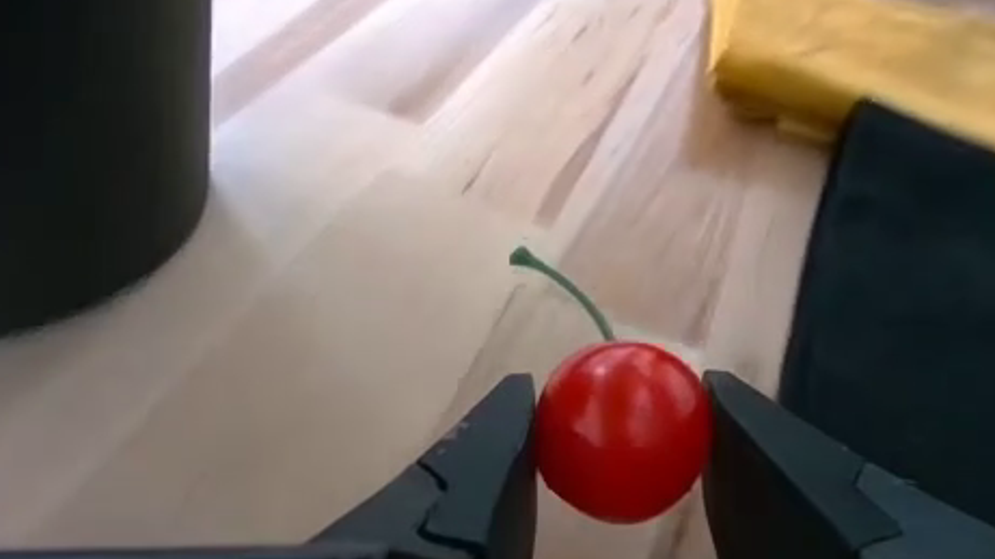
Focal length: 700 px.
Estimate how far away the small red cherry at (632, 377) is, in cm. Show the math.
Physical size ≈ 2.1 cm
Edges: (542, 389), (694, 370)
Size in pixels = √((694 - 542)² + (389 - 370)²) = 153 px
Depth = focal length × physical size / size in pixels = 700 × 2.1 / 153 = 9.6 cm
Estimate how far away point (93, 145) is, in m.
0.112
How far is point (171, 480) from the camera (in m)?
0.114
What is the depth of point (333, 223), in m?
0.161
